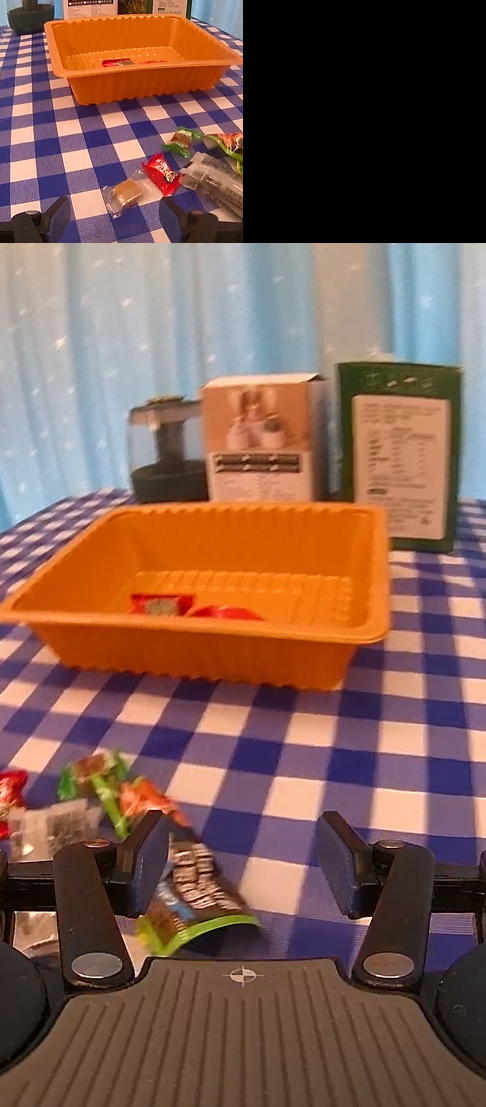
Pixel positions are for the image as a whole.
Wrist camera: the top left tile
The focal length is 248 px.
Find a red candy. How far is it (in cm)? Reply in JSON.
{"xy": [161, 174], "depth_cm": 22.1}
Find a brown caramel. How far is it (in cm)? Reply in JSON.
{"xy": [125, 195], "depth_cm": 21.0}
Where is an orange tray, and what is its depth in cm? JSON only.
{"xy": [149, 86], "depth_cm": 32.4}
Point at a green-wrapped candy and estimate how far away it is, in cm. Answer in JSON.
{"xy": [181, 140], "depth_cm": 25.8}
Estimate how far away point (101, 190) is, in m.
0.226
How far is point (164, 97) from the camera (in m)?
0.346
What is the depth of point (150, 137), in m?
0.283
